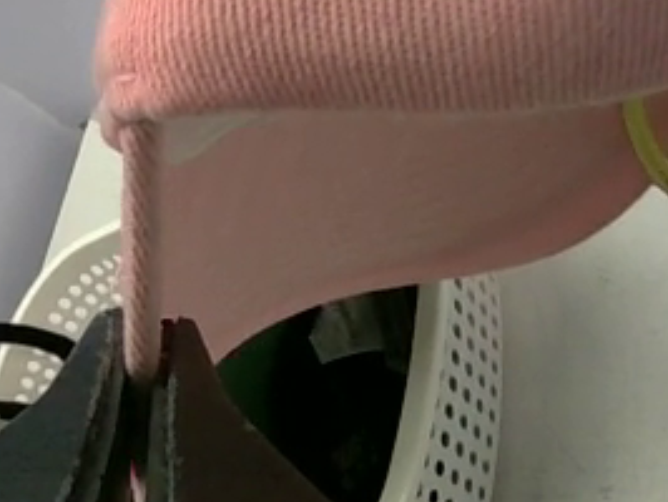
The distance from the camera to point <277, 56> comes out to 97 mm.
The distance between the lens and point <418, 435> is 358 mm.
Judging by eye, point <433, 317> is 379 mm from the camera.
The direct distance between point <433, 317> and point <418, 435> works out to 46 mm.
The real-world distance between point <631, 217> and point <144, 415> is approximately 384 mm.
